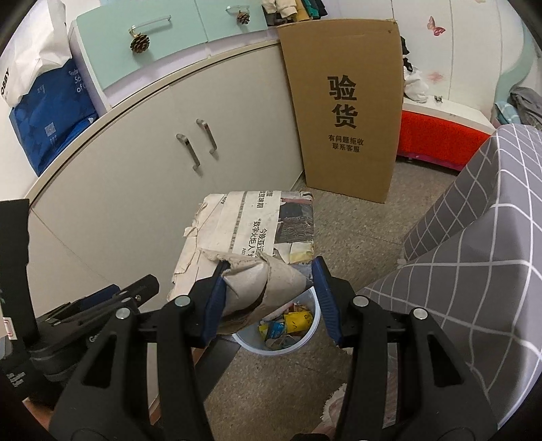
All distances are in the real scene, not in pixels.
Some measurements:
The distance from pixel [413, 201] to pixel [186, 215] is 40.4 inches.
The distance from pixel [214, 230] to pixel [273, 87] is 27.7 inches.
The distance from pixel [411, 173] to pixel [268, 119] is 35.0 inches.
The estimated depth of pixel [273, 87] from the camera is 27.0 inches.
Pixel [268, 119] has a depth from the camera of 28.4 inches.
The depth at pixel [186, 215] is 19.8 inches.
